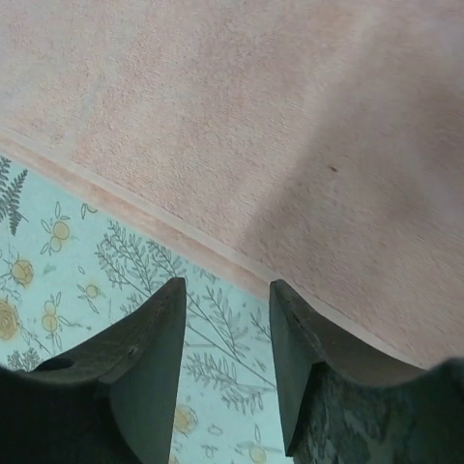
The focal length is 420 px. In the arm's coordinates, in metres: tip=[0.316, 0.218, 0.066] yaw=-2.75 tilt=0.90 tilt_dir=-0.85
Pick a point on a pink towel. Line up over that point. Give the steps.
Pink towel: pixel (368, 149)
Spot straight below the gripper: (276, 266)
Error right in the picture ≈ 0.042 m
Error up in the picture ≈ 0.055 m
Picture right, in the arm's axes = (cos(yaw), sin(yaw)) = (cos(-2.75), sin(-2.75)) = (-0.924, -0.382)
Picture up, in the arm's axes = (-sin(yaw), cos(yaw)) = (0.382, -0.924)
Move = error right · picture right + error up · picture up = 0.042 · (-0.924, -0.382) + 0.055 · (0.382, -0.924) = (-0.018, -0.067) m
Target = tip + move = (0.316, 0.218) + (-0.018, -0.067) = (0.298, 0.151) m
Distance to move = √((-0.018)² + (-0.067)²) = 0.069 m
Lined up before the move (within 0.02 m)? 0.069 ≥ 0.02, so no
